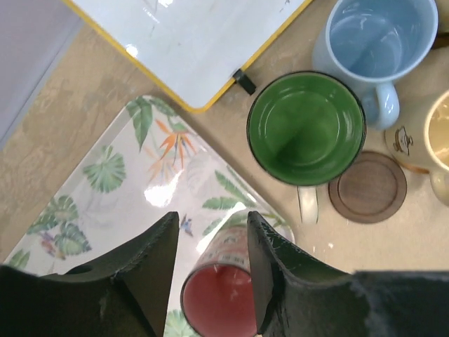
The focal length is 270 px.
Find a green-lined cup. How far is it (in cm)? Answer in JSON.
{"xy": [306, 128], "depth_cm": 26.6}
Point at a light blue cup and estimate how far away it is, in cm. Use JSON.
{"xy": [372, 41], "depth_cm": 30.9}
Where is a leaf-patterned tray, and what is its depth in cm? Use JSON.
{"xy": [149, 168], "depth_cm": 39.2}
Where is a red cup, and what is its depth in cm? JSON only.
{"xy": [217, 302], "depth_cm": 28.9}
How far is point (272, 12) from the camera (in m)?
0.305
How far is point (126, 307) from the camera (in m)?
0.069
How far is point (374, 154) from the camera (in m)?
0.328
